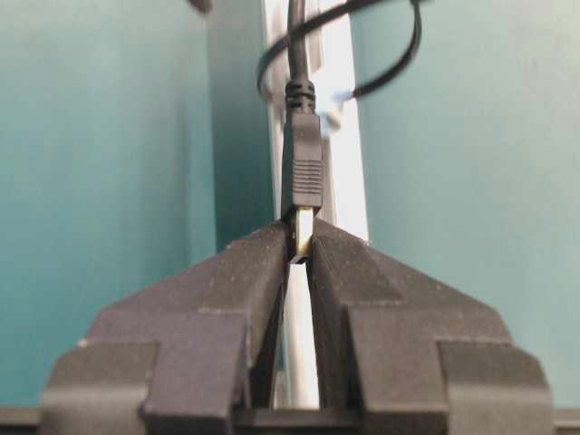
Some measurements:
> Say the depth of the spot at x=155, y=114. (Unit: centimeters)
22.0 cm
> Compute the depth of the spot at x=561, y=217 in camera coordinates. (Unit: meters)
0.221 m
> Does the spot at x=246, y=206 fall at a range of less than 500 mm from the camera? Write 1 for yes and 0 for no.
1
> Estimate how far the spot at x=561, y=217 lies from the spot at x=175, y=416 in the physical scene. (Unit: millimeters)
198 mm
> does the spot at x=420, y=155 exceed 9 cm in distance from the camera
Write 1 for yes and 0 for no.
1
